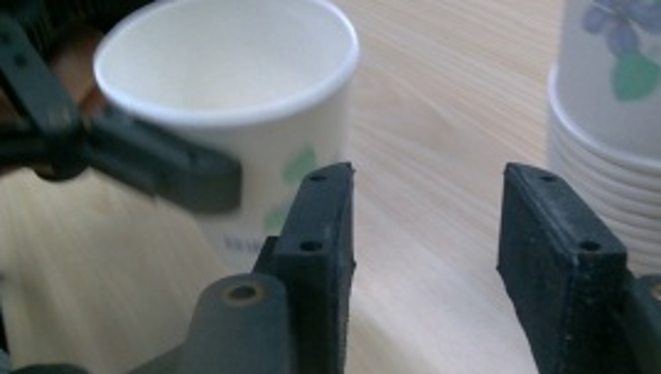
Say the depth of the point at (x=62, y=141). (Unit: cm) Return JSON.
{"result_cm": 13.8}

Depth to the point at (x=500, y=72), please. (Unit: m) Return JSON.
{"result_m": 0.332}

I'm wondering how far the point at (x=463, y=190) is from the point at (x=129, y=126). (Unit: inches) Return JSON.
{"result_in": 7.1}

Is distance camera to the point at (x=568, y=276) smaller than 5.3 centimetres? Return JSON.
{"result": false}

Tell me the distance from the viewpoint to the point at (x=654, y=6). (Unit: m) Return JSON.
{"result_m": 0.105}

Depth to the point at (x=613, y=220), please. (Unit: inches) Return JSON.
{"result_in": 5.8}

